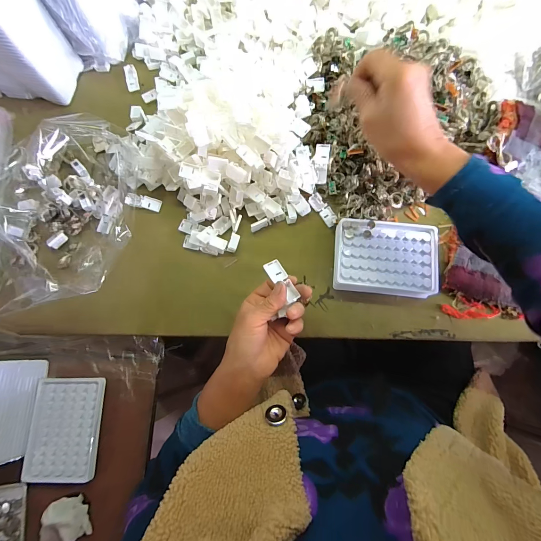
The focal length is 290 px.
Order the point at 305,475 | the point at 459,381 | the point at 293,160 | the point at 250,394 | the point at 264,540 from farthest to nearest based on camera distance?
the point at 459,381 > the point at 293,160 > the point at 250,394 > the point at 305,475 > the point at 264,540

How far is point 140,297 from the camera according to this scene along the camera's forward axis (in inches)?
16.34

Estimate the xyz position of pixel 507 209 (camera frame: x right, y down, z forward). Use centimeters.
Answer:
(20.6, -5.3, 25.1)

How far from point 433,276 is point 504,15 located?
45.0 centimetres

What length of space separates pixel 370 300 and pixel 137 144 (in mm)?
428

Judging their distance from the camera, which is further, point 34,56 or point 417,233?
point 34,56

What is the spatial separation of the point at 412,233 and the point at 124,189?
43.4 cm

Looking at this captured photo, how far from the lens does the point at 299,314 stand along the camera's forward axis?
0.324 m

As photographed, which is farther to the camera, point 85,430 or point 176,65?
point 176,65

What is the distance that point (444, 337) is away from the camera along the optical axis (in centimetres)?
38.8

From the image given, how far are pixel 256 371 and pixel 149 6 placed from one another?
63.7 centimetres

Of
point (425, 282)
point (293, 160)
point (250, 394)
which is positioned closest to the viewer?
point (250, 394)

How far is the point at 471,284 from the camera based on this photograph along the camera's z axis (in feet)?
1.278

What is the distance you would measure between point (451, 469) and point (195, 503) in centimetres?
22.5

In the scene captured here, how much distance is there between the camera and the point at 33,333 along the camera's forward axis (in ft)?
1.389

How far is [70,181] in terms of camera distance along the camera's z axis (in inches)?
16.40

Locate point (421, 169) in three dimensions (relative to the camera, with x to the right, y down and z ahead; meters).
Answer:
(0.146, -0.098, 0.281)

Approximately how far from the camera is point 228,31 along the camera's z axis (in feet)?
1.612

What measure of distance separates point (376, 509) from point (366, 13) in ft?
2.246

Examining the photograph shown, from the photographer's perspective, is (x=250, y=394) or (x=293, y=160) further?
(x=293, y=160)

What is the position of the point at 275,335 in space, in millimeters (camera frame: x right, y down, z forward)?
(7, 79, 349)

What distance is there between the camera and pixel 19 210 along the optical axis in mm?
437

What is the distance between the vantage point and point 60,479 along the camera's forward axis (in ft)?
1.275
